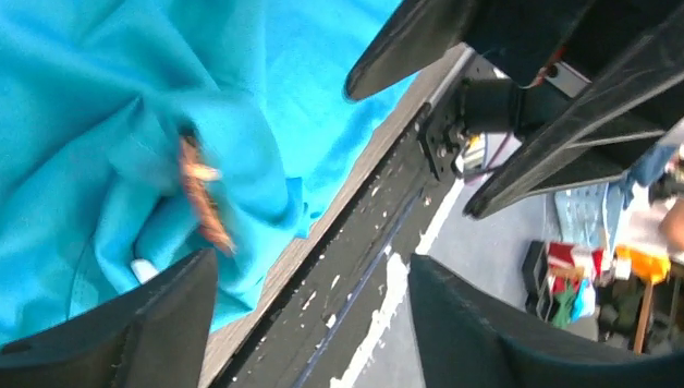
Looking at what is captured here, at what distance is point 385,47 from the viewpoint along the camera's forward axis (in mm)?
174

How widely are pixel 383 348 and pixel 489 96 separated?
0.291 metres

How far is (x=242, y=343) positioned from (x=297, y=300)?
5.5 cm

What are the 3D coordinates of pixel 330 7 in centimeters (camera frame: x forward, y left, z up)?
(36.2, 0.9, 14.3)

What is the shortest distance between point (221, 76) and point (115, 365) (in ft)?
0.671

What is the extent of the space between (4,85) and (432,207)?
41.7cm

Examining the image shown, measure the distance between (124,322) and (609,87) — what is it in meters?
0.150

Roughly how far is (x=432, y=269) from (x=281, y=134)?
0.227m

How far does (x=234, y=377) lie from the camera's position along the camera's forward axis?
12.45 inches

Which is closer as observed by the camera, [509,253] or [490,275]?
[490,275]

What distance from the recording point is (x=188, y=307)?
0.115 meters

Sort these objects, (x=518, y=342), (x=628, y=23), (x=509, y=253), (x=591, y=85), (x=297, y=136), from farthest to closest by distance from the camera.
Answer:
(x=509, y=253) → (x=297, y=136) → (x=628, y=23) → (x=591, y=85) → (x=518, y=342)

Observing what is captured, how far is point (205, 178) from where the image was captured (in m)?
0.206

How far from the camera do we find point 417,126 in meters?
0.487

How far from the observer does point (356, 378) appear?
0.432 m

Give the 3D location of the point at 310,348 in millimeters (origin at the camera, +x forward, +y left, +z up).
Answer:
(378, 26, -125)

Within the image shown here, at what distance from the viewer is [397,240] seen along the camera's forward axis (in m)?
0.471

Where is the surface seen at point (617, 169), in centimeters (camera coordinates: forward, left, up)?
(19.1, -10.9, 1.0)

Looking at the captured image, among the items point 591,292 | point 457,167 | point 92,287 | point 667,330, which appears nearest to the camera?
point 92,287

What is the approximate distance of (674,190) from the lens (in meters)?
1.233

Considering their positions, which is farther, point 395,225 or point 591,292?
point 591,292

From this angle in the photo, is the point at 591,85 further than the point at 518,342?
Yes

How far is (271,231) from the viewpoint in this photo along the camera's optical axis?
0.763 ft
